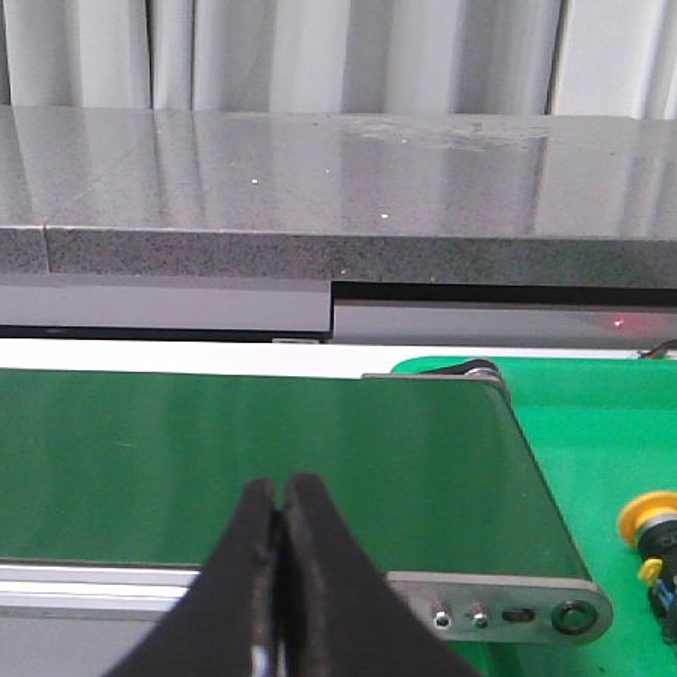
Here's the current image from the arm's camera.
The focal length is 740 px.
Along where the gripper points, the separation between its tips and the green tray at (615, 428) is 34 cm.
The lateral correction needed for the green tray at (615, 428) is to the right.
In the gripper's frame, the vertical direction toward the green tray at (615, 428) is down.
